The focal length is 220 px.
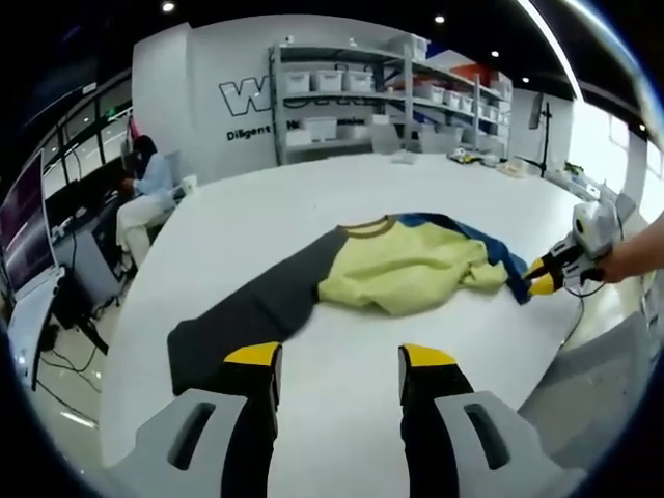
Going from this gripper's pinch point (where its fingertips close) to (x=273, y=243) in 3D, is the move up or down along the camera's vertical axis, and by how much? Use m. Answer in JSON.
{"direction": "up", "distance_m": 0.061}

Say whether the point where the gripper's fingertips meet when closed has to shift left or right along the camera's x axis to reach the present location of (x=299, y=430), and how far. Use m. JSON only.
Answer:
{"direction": "left", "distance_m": 0.033}

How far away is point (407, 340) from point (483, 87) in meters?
4.43

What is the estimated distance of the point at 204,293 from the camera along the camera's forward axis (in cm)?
31.7

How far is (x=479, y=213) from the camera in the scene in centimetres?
53.2

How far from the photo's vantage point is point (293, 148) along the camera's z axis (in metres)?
1.99

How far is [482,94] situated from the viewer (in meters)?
2.81

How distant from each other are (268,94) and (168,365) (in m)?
2.78

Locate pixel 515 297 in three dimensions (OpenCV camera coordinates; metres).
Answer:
(0.299, 0.082, 0.272)

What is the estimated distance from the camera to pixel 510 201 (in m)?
0.63

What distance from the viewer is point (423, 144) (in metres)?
1.35

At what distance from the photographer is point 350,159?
43.23 inches

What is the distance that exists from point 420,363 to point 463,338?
204 mm

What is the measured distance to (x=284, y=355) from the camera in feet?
0.76

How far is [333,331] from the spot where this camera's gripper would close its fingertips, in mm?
146

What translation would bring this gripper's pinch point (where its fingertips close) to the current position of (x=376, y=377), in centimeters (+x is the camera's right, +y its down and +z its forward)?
(4.5, 8.8, 8.2)

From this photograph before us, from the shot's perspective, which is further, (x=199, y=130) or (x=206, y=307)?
(x=199, y=130)

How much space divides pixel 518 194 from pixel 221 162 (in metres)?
2.78

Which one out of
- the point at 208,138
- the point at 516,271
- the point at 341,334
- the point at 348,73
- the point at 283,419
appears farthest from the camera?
the point at 208,138

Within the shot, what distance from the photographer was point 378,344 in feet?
0.79

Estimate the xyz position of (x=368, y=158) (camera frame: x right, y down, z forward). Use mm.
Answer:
(176, -490, 1118)

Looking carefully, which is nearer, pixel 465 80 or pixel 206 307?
pixel 206 307

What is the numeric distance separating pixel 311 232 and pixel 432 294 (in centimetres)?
27.8

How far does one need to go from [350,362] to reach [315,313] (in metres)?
0.09

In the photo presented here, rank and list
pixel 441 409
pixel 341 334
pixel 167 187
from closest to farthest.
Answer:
pixel 441 409 < pixel 341 334 < pixel 167 187

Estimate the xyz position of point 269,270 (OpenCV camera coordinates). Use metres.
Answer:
(-0.114, 0.037, 0.359)

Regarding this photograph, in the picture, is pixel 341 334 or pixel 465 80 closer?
pixel 341 334
